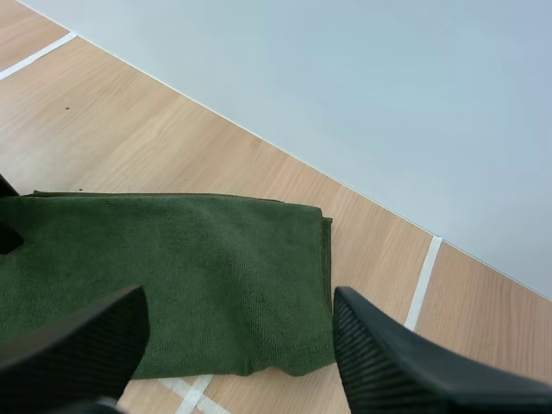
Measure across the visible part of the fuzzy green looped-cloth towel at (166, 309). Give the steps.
Actual size ~ 18.3 cm
Endpoints: (166, 195), (166, 376)
Size in the image = 376 - 195 = 181 px
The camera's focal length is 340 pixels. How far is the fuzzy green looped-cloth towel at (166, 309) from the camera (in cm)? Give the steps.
Distance from the camera = focal length * actual size / size in the image = 340 * 18.3 / 181 = 34.4 cm
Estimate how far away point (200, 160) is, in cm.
43.3
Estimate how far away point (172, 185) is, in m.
0.407
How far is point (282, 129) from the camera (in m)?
0.439
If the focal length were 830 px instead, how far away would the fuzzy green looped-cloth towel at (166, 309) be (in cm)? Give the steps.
Distance from the camera = focal length * actual size / size in the image = 830 * 18.3 / 181 = 83.9 cm
